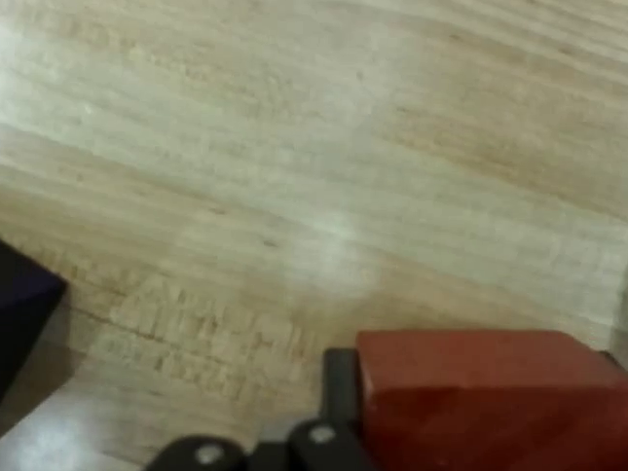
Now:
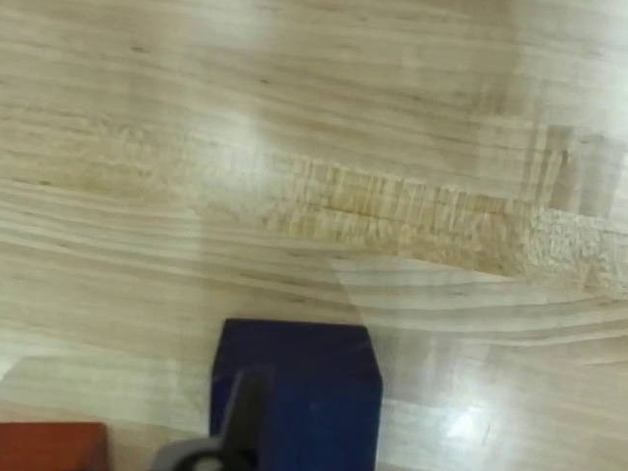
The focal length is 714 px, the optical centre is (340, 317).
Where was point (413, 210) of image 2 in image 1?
out of view
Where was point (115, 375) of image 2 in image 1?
[585, 248]
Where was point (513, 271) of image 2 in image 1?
out of view
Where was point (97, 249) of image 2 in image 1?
[611, 64]
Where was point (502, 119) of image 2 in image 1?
out of view
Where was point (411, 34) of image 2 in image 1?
out of view
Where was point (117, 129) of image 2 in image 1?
out of view
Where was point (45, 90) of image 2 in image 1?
out of view
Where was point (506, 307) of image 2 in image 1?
out of view
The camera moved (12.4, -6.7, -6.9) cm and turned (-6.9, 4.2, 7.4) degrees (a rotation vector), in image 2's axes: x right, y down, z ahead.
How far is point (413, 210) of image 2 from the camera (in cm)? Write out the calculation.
Match in image 1: out of view, so can't triangulate
Estimated depth ≈ 23.9 cm
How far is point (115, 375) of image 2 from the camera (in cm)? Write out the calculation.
Match in image 1: (585, 248)
Lens distortion: small
Corrected for the turn = (585, 248) rotated by (6.9, -4.2, -7.4) degrees = (516, 135)
Parallax in x = 516 - 115 = 401 px
Pixels from centre = 516 - 340 = 176 px
Depth = (focal length · move right - pixels from centre · move ahead) / parallax = (714 · 12.4 - 176 · (-6.9)) / 401 = (8853.6 - (-1214.4)) / 401 = 10068 / 401 = 25.1 cm
